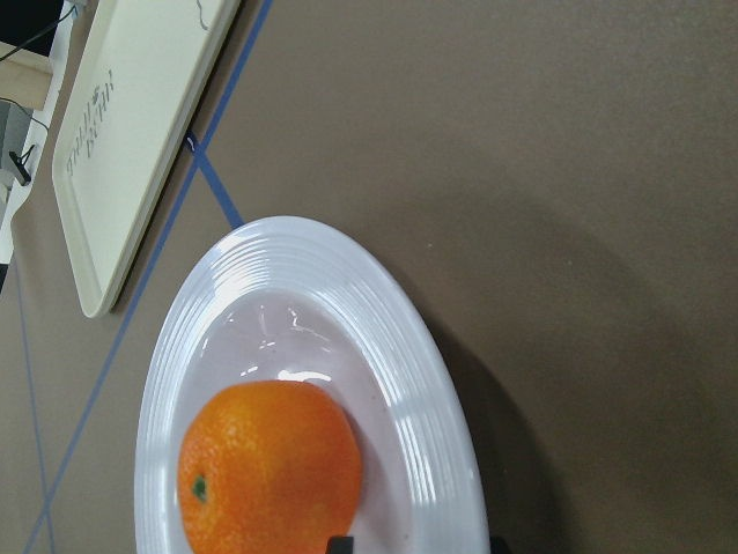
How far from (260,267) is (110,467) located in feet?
0.941

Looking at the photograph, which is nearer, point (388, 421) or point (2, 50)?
point (388, 421)

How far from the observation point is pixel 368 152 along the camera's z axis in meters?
0.231

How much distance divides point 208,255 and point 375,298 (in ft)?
0.358

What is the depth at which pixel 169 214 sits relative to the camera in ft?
1.229

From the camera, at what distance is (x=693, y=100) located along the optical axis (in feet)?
0.460

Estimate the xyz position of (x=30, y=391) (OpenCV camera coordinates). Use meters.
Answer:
(-0.382, 0.129, 0.603)

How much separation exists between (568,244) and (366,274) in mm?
62

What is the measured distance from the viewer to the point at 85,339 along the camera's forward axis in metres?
0.481

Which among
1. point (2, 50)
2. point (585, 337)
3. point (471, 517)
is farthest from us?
point (2, 50)

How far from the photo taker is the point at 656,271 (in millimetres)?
142

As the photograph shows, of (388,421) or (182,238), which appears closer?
(388,421)

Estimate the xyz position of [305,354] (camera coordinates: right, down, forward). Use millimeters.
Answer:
(-25, 30, 210)

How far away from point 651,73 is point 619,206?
38 mm

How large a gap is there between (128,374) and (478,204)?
318 mm

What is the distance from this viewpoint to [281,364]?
222 mm

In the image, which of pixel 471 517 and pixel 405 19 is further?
pixel 405 19

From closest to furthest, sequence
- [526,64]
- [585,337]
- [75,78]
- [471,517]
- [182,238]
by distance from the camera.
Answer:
[471,517] < [585,337] < [526,64] < [182,238] < [75,78]

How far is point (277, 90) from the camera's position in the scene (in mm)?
290

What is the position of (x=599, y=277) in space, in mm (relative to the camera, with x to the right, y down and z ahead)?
(66, 0, 153)

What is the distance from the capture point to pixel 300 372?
0.702 feet

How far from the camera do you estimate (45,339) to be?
0.578 m

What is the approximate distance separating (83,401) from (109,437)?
0.072 meters
